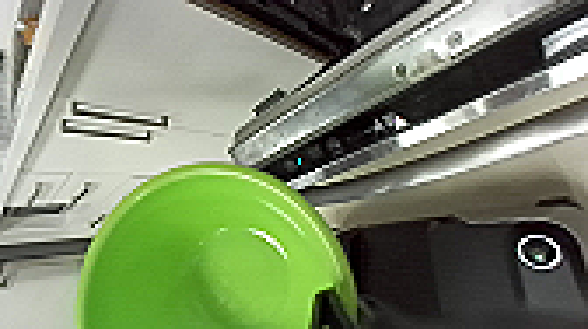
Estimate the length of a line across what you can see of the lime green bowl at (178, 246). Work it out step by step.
True size: about 13.8 cm
Edge pixels: (92, 246), (337, 246)
Size in the image = 337 - 92 = 245 px
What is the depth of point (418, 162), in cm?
34.5
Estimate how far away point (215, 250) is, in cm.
20.2
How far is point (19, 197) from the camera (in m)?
1.24
